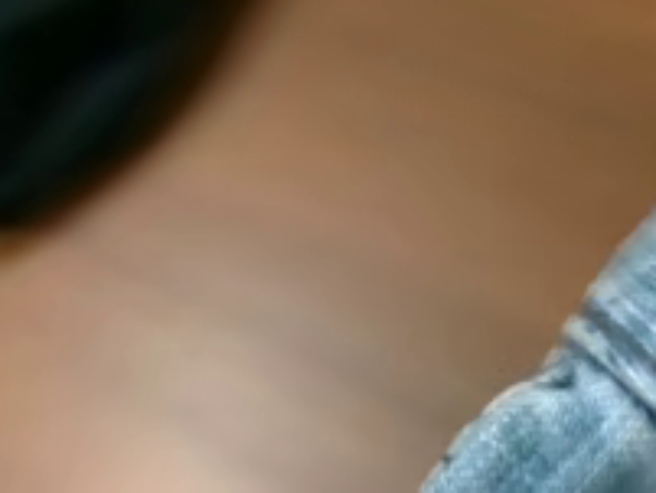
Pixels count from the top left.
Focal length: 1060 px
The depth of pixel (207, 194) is 44.1 cm.
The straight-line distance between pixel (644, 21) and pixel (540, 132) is 6.9 cm.
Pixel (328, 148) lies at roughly 43.7 cm from the camera.
